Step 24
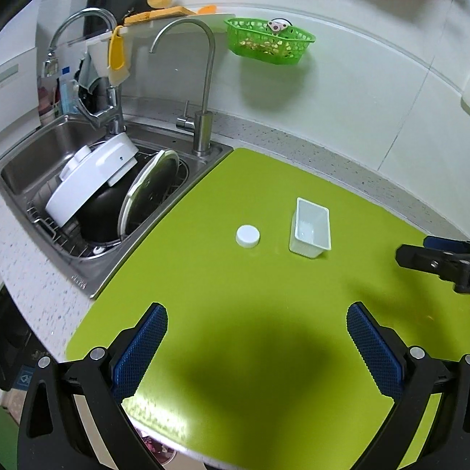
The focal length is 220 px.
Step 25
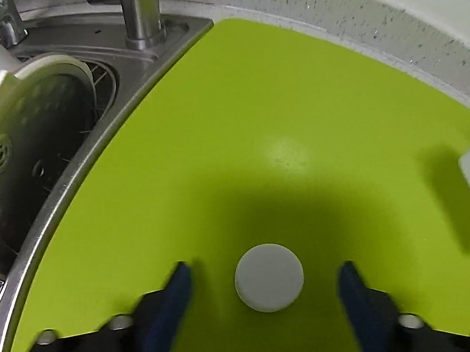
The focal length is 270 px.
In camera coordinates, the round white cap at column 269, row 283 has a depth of 12 centimeters.
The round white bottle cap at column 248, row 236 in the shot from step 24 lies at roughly 30 centimeters from the camera.
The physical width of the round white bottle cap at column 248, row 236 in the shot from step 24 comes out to 3 centimeters.
